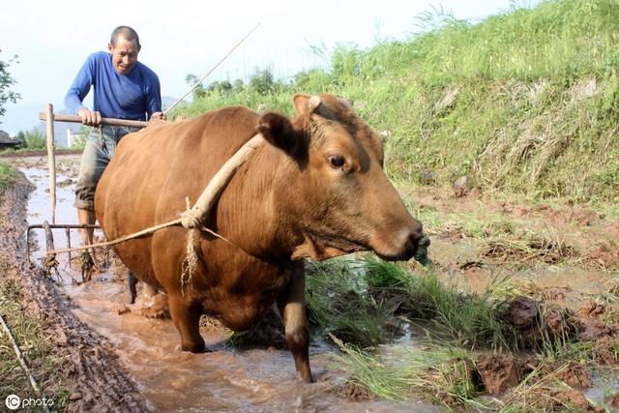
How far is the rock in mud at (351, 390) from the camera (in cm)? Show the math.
Endpoints: (337, 386), (370, 399)
Actual size ≈ 19.6 cm
Size in pixels = √((370 − 337)² + (399 − 386)²) = 35 px
Focal length ≈ 650 px
Depth = focal length × actual size ÷ size in pixels = 650 × 19.6 ÷ 35 = 364.0 cm
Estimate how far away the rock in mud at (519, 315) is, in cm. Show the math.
Endpoints: (504, 315), (539, 315)
Actual size ≈ 23.1 cm
Size in pixels = 539 − 504 = 35 px
Depth = focal length × actual size ÷ size in pixels = 650 × 23.1 ÷ 35 = 429.0 cm
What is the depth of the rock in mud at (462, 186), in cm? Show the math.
Endpoints: (462, 175), (462, 196)
Actual size ≈ 30.6 cm
Size in pixels = 196 − 175 = 21 px
Depth = focal length × actual size ÷ size in pixels = 650 × 30.6 ÷ 21 = 947.1 cm
